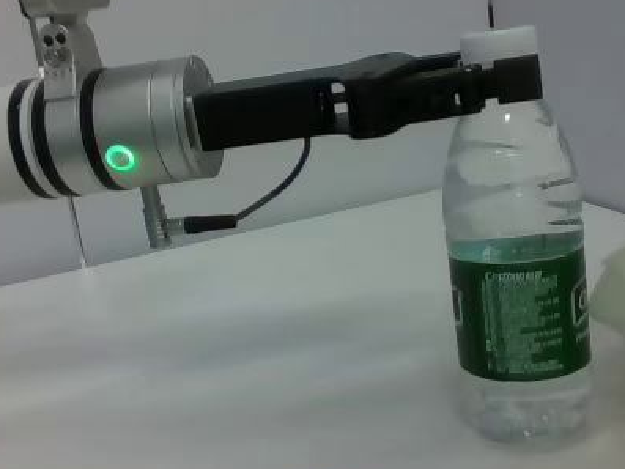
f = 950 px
Nearer to camera: pixel 413,347, or pixel 331,90? -> Pixel 331,90 is closer to the camera.
Depth of pixel 303,339 from the viewer? -> The depth is 572 mm.
How far is pixel 408,77 away from pixel 303,339? -> It comes to 219 mm.
So how far away from us is pixel 288,454 in this picture? -> Pixel 288,454 sits about 442 mm away.
pixel 408,77 or pixel 118,57 nearer to camera -> Pixel 408,77 sits closer.
Depth reading at pixel 107,465? -> Around 455 mm.
What distance separates pixel 413,347 from pixel 288,454? -> Just about 125 mm.
